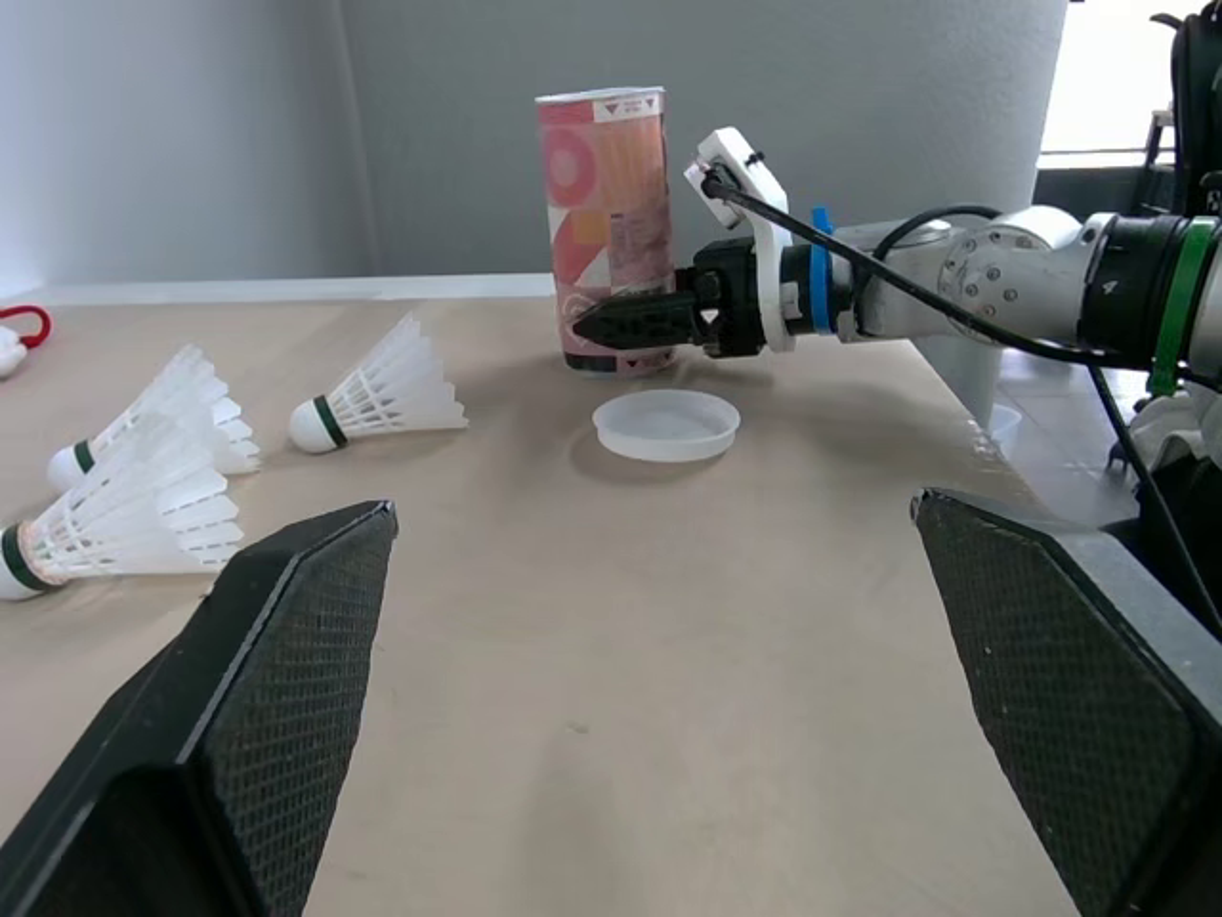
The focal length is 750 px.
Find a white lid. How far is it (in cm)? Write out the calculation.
Position in the image: (663, 425)
Edges: (596, 426), (737, 426)
Size in the image = 737 - 596 = 141 px
Real size: about 6.9 cm
Depth = focal length * real size / size in the image = 750 * 6.9 / 141 = 36.7 cm
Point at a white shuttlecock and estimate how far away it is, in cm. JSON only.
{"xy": [396, 392], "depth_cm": 37.2}
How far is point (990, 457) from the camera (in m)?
0.34
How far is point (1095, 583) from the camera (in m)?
0.07
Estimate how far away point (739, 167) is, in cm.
36.6
